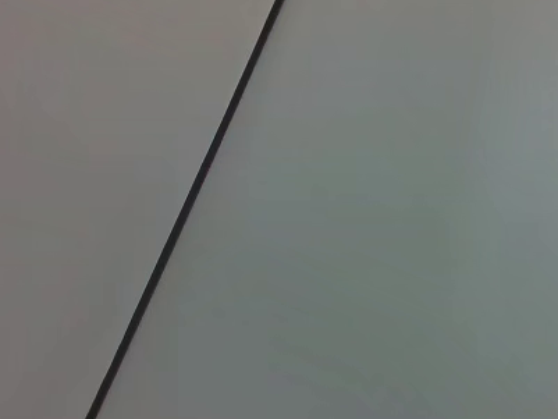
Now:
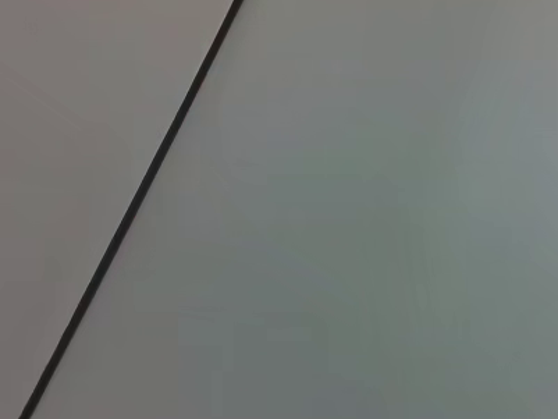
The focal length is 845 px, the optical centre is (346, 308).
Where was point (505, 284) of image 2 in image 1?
[535, 283]
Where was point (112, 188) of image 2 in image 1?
[155, 209]
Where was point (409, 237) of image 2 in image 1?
[440, 241]
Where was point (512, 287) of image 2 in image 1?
[542, 285]
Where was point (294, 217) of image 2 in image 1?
[328, 228]
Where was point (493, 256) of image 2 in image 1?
[522, 256]
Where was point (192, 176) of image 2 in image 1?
[230, 193]
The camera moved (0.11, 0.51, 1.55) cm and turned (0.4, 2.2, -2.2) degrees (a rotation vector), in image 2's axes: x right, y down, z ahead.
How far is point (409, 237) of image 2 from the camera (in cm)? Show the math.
Match in image 1: (440, 241)
Lens distortion: small
With the camera's turn undone = (440, 241) rotated by (-0.4, -2.2, 2.2) degrees = (410, 250)
Disparity in y = 250 - 237 = 13 px
Pixels from centre = 250 - 308 = -58 px
Depth = (focal length · move down - pixels from centre · move ahead) / disparity = (845 · 0.51 - (-58) · 1.55) / 13 = (430.95 - (-89.9)) / 13 = 520.85 / 13 = 40.1 cm
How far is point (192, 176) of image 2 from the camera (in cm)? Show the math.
Match in image 1: (230, 193)
Lens distortion: small
With the camera's turn undone = (230, 193) rotated by (-0.4, -2.2, 2.2) degrees = (201, 193)
Disparity in y = 193 - 176 = 17 px
Pixels from centre = 193 - 308 = -115 px
Depth = (focal length · move down - pixels from centre · move ahead) / disparity = (845 · 0.51 - (-115) · 1.55) / 17 = (430.95 - (-178.25)) / 17 = 609.2 / 17 = 35.8 cm
